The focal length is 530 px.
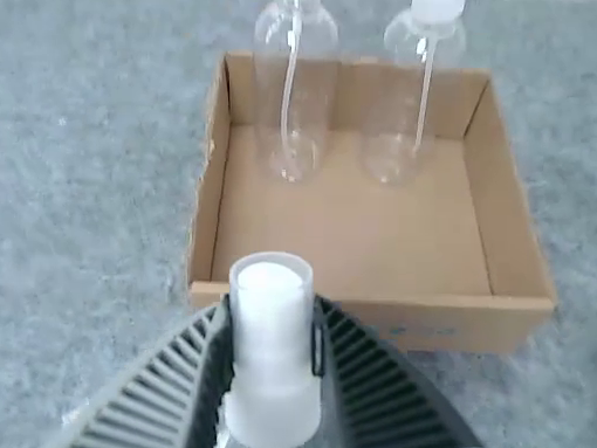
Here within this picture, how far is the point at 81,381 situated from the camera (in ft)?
0.815

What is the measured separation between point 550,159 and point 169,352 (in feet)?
1.024

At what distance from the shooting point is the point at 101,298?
27.4cm

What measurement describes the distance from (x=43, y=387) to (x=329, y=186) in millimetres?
186

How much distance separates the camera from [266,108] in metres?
0.282

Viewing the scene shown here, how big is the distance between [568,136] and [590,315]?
0.445 ft

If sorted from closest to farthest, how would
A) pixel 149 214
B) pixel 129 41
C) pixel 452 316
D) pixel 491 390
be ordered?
pixel 452 316, pixel 491 390, pixel 149 214, pixel 129 41

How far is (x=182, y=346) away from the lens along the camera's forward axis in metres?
0.111

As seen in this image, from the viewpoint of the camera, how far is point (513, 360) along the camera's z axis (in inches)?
10.40

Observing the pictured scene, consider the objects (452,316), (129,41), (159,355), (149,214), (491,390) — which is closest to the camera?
(159,355)

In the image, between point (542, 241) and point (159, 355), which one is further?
point (542, 241)

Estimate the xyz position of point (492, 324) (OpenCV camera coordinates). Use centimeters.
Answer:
(8.6, 4.4, 23.2)

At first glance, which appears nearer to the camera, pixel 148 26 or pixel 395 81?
pixel 395 81

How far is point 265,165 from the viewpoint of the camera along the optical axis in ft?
1.054

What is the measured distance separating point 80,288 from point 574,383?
0.836 feet

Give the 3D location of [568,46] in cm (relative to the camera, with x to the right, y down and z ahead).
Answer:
(21.1, -13.9, 41.6)

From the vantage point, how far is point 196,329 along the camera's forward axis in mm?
118

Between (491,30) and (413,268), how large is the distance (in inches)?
9.40

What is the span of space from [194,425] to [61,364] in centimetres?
19.1

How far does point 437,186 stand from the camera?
1.064 feet

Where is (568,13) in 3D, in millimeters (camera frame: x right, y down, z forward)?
(224, -174, 442)

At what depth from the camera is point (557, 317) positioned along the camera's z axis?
279mm

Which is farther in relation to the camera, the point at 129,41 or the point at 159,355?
the point at 129,41
